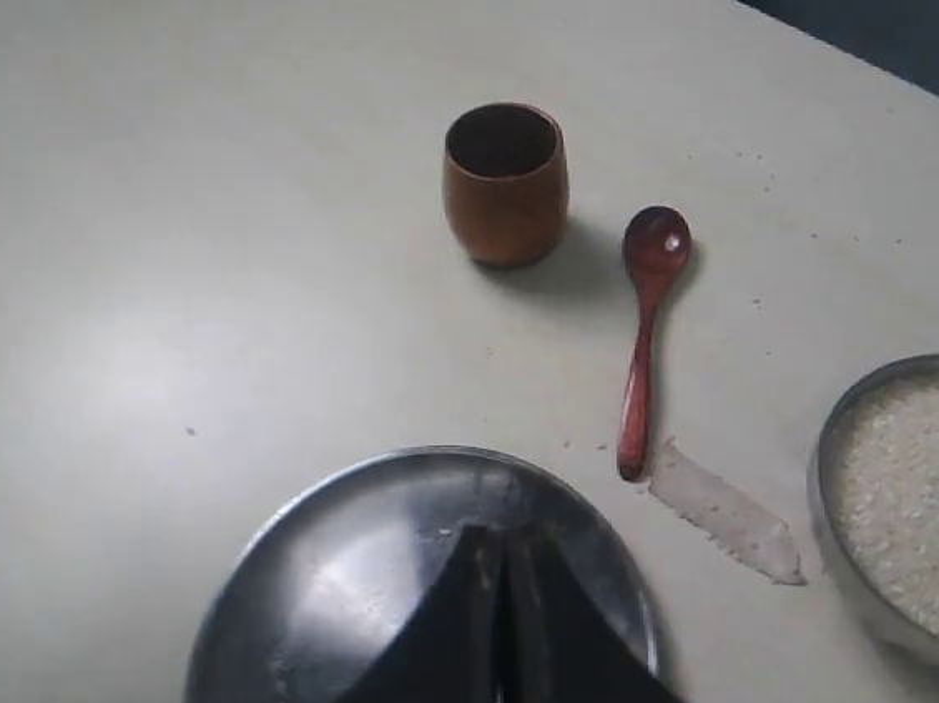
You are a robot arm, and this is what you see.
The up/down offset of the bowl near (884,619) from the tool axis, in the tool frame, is five inches down.
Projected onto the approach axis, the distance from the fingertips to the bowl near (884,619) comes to seven inches.
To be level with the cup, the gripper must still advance sixteen inches.
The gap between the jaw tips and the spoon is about sixteen inches.
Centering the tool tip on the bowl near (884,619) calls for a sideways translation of six inches to the right.
